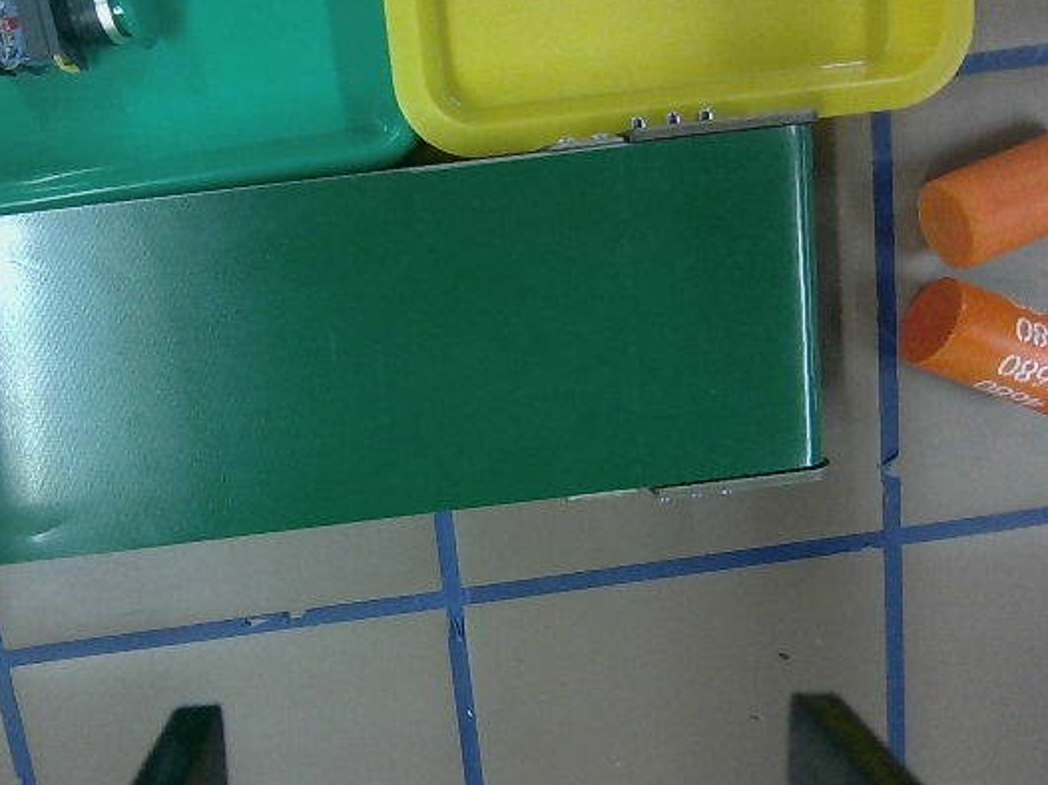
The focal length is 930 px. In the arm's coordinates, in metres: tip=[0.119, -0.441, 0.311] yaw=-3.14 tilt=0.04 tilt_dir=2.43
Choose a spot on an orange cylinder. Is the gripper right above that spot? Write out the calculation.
Orange cylinder: at (975, 337)
Where the gripper would land: (445, 444)
Offset right in the image ≈ 0.256 m
Offset up in the image ≈ 0.038 m
Image right, in the arm's axes = (cos(yaw), sin(yaw)) = (cos(-3.14), sin(-3.14)) = (-1.000, -0.002)
Image up, in the arm's axes = (-sin(yaw), cos(yaw)) = (0.002, -1.000)
Move = offset right × image right + offset up × image up = 0.256 × (-1.000, -0.002) + 0.038 × (0.002, -1.000) = (-0.256, -0.039) m
Goal = tip + move = (0.119, -0.441) + (-0.256, -0.039) = (-0.137, -0.480) m
Length of the move = √((-0.256)² + (-0.039)²) = 0.259 m
Lined up (within 0.02 m)? 0.259 ≥ 0.02, so no
